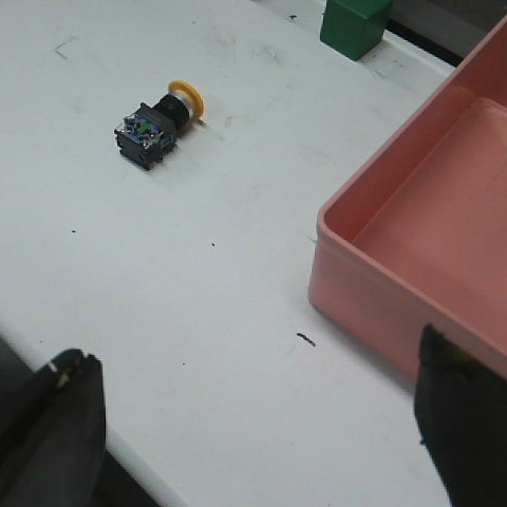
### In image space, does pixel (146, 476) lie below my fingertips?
Yes.

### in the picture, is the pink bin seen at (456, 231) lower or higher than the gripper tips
The pink bin seen at (456, 231) is higher in the picture.

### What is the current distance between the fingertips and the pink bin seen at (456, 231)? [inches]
Measured from the fingertips, the pink bin is 13.8 inches away.

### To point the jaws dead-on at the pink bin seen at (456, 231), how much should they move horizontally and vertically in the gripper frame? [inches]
The alignment correction needed for the pink bin seen at (456, 231) in the tool frame is 6.5 inches to the right and 2.7 inches down.

